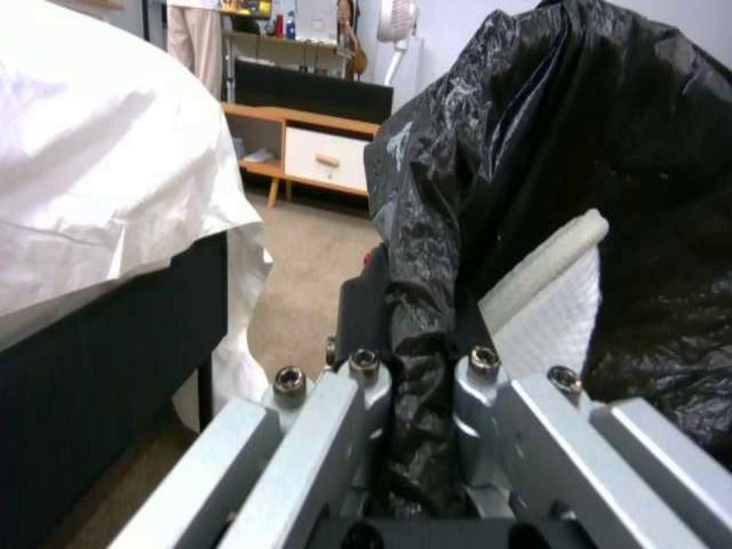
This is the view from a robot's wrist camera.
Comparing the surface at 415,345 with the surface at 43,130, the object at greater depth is the surface at 43,130.
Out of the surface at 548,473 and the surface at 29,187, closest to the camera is the surface at 548,473.
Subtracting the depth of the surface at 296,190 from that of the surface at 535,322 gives -83.9 inches.
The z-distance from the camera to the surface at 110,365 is 17.4 inches.
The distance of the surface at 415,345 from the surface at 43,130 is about 15.1 inches.
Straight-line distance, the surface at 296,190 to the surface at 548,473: 89.8 inches.
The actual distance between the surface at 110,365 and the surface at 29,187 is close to 7.6 inches.
